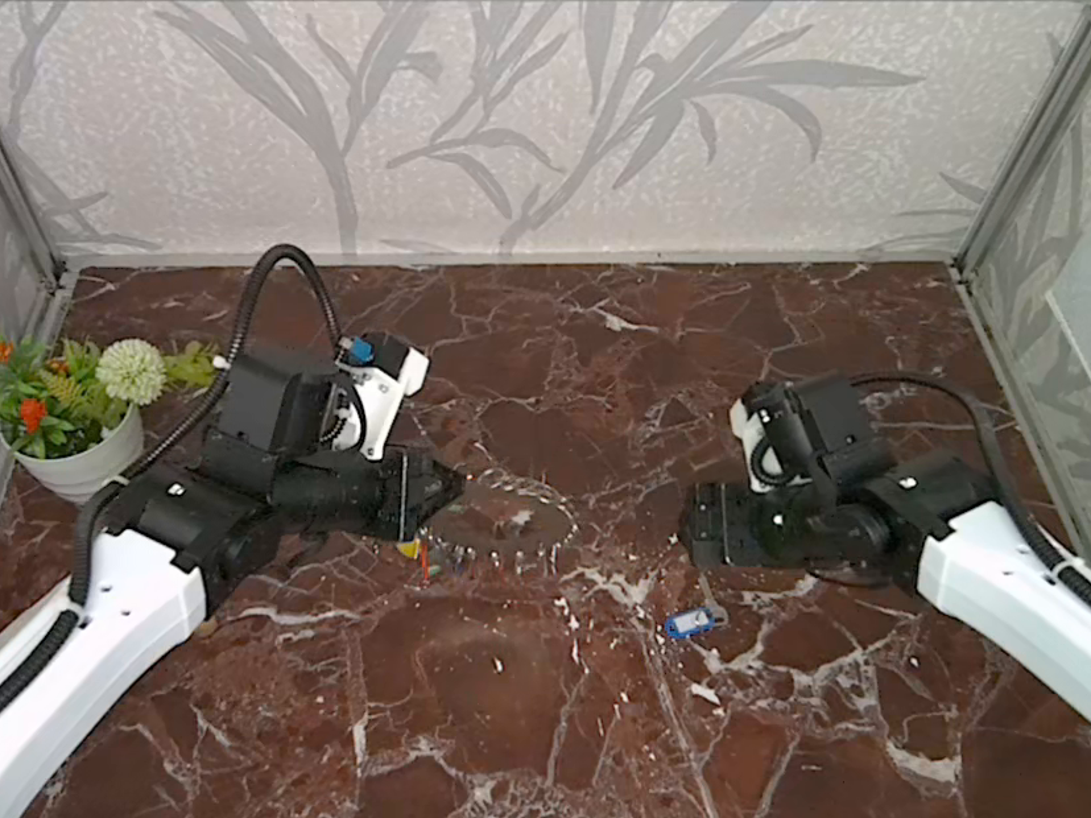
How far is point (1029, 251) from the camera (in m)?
1.184
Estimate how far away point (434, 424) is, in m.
1.085
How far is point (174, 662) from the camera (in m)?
0.905
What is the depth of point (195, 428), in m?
0.611
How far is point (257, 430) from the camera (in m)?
0.596
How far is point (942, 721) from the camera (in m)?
0.877
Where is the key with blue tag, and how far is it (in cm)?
(699, 620), 92.6 cm
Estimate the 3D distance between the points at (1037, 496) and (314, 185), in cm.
88.9
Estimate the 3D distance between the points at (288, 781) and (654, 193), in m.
0.786
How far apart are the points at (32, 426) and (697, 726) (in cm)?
66.7
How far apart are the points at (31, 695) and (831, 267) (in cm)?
108.2
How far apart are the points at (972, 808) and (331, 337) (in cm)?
67.3
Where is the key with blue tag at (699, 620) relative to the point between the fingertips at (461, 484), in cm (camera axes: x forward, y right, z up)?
15.7, 22.6, -15.2
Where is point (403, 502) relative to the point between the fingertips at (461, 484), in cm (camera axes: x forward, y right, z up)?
-10.2, -3.9, 0.3
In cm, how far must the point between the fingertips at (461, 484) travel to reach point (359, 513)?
11.8
